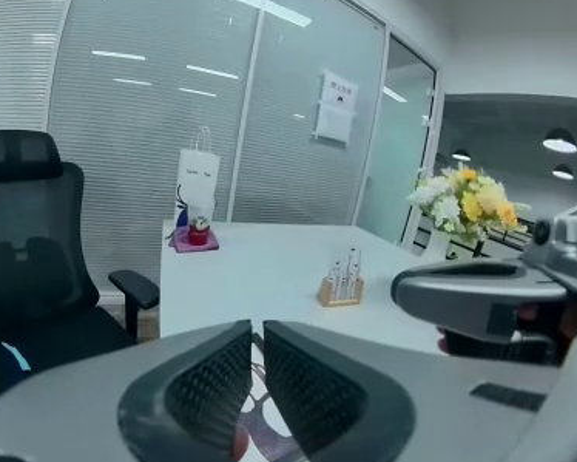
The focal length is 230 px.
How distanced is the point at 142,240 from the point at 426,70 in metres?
3.06

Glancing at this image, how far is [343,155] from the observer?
1.70 meters

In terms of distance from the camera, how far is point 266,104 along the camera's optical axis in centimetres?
129.0

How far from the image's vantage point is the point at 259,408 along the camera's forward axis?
259 millimetres

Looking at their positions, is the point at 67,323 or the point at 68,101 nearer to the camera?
the point at 67,323

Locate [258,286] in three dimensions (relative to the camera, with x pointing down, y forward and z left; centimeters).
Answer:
(13.4, 55.0, 7.0)

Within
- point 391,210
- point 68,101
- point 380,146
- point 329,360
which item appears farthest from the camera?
point 391,210

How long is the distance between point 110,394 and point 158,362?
23 millimetres

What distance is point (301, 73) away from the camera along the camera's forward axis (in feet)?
4.34

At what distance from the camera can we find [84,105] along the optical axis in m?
0.83

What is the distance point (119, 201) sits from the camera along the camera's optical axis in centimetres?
110.5

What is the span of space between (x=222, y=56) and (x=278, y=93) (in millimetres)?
410

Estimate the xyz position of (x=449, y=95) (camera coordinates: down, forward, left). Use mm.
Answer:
(-1463, 2114, -1872)

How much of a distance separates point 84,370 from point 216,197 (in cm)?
138.5

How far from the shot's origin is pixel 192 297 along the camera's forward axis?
45.0 cm

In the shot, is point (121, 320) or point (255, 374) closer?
point (255, 374)

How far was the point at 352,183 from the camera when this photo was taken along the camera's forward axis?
72.30 inches

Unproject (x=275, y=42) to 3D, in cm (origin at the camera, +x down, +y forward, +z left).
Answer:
(-117.0, 116.9, 5.4)

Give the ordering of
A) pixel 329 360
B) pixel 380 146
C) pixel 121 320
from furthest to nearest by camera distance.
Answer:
pixel 380 146 → pixel 121 320 → pixel 329 360

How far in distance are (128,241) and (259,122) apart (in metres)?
1.09

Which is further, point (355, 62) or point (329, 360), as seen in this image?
point (355, 62)

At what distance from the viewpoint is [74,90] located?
2.522 feet

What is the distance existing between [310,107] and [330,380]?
1633 mm
